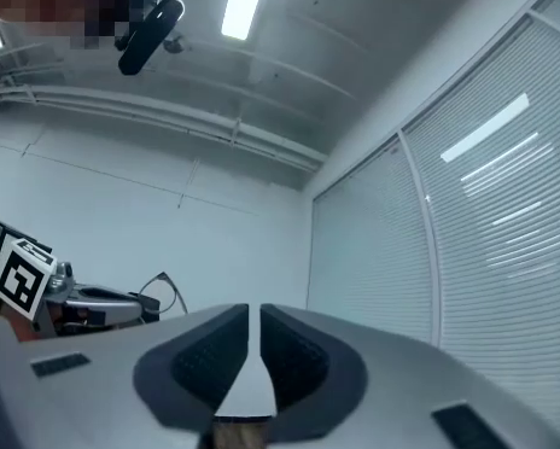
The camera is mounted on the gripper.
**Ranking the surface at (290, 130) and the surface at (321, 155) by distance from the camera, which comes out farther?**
The surface at (290, 130)

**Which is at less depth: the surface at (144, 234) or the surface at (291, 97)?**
The surface at (144, 234)

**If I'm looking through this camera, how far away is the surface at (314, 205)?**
Roughly 1.89 meters

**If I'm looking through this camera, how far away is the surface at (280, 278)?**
Roughly 1.79 meters

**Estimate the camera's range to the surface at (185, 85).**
Roughly 1.81 meters

